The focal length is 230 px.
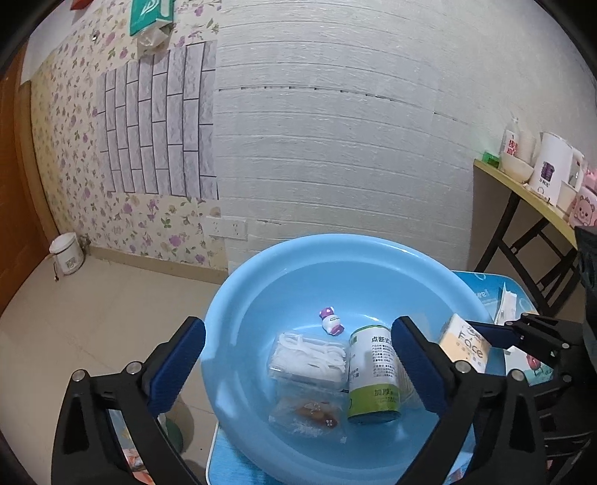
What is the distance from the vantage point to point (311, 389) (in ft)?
0.608

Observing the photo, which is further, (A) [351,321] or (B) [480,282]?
(B) [480,282]

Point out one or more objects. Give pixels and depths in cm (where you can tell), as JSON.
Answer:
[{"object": "green-and-white can", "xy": [373, 377], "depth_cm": 16.8}, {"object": "rice cooker", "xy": [66, 254]}, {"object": "clear snack packet", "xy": [309, 410]}, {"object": "round blue basin", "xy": [335, 243], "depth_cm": 25.7}, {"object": "small pink-and-white bottle", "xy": [331, 322], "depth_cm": 25.5}, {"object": "kettle", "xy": [552, 172]}]

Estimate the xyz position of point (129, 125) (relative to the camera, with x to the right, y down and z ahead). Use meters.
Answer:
(-0.680, -0.512, 0.630)

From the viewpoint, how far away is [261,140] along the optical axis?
661 millimetres

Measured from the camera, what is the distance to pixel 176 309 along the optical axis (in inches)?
37.73

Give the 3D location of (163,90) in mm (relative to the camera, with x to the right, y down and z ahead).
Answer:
(-474, -572, 553)

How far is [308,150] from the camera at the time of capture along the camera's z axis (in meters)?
0.666

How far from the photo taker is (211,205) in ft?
2.702

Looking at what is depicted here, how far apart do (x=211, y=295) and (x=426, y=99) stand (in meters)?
1.181

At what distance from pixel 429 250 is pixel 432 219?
144 millimetres

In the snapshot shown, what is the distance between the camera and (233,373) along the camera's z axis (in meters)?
0.137

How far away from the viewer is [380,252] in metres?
0.255

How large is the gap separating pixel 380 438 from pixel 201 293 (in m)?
1.055

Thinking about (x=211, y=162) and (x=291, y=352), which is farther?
(x=211, y=162)

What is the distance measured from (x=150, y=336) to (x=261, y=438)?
101.7 centimetres

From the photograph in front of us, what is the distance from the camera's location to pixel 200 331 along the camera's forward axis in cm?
10.2

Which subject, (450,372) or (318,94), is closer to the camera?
(450,372)
